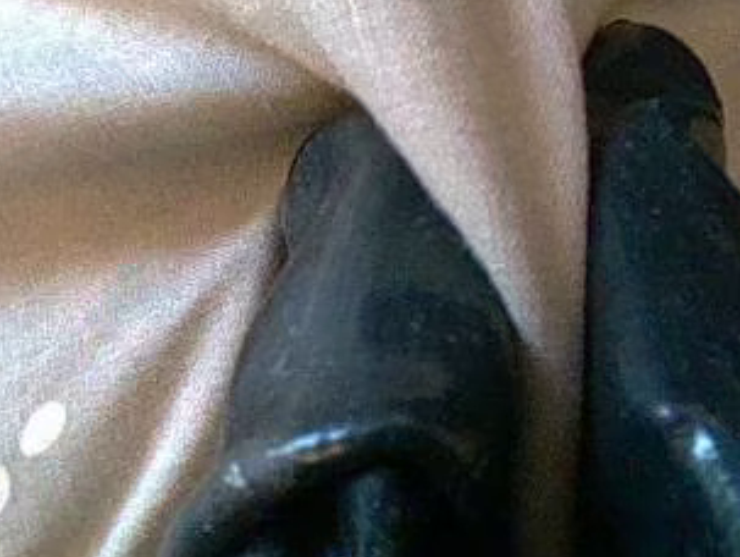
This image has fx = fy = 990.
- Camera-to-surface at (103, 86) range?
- 7.9cm
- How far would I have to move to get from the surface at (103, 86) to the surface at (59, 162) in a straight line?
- 0.8cm
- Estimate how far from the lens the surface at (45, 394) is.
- 8.8cm
